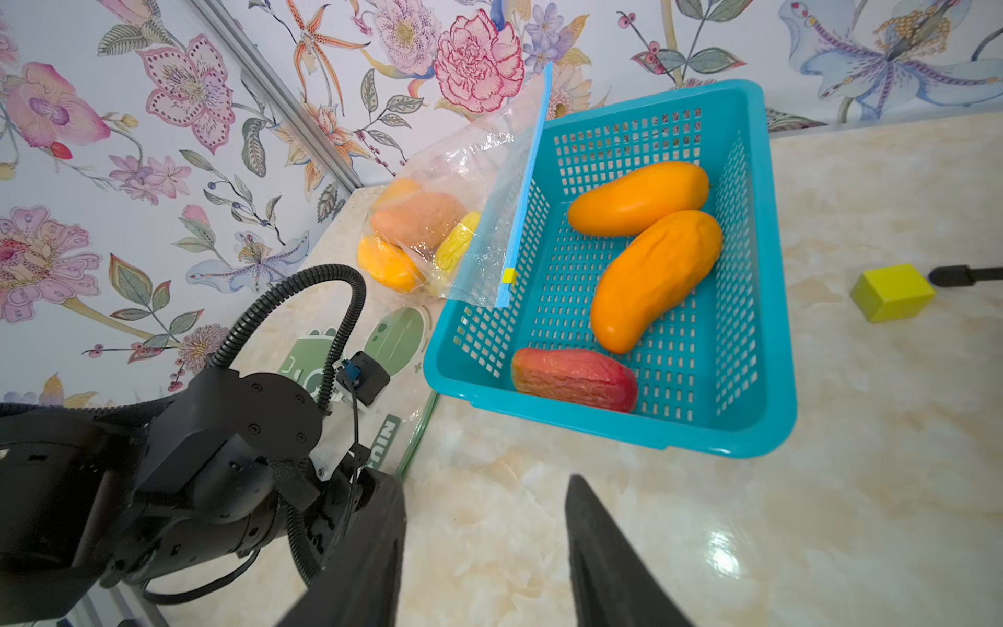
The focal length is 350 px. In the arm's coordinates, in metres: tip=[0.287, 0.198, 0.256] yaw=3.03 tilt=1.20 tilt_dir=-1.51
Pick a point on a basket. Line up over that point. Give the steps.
Basket: pixel (712, 364)
Going straight down, the gripper lands at: (620, 579)
Error right in the picture ≈ 0.112 m
Error up in the picture ≈ 0.140 m
Picture right, in the arm's axes = (cos(yaw), sin(yaw)) = (cos(3.03), sin(3.03)) = (-0.994, 0.111)
Picture up, in the arm's axes = (-sin(yaw), cos(yaw)) = (-0.111, -0.994)
Move = error right * picture right + error up * picture up = 0.112 * (-0.994, 0.111) + 0.140 * (-0.111, -0.994) = (-0.127, -0.127) m
Target = tip + move = (0.287, 0.198) + (-0.127, -0.127) = (0.160, 0.071) m
Length of the move = sqrt((-0.127)^2 + (-0.127)^2) = 0.180 m
Lined up before the move (within 0.02 m)? 0.180 >= 0.02, so no
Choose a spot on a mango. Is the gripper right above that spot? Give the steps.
Mango: pixel (572, 375)
Going straight down, the gripper lands at: (620, 579)
Error right in the picture ≈ -0.005 m
Error up in the picture ≈ 0.133 m
Picture right, in the arm's axes = (cos(yaw), sin(yaw)) = (cos(3.03), sin(3.03)) = (-0.994, 0.111)
Picture up, in the arm's axes = (-sin(yaw), cos(yaw)) = (-0.111, -0.994)
Move = error right * picture right + error up * picture up = -0.005 * (-0.994, 0.111) + 0.133 * (-0.111, -0.994) = (-0.010, -0.133) m
Target = tip + move = (0.287, 0.198) + (-0.010, -0.133) = (0.277, 0.065) m
Length of the move = sqrt((-0.010)^2 + (-0.133)^2) = 0.133 m
Lined up (within 0.02 m)? 0.133 >= 0.02, so no
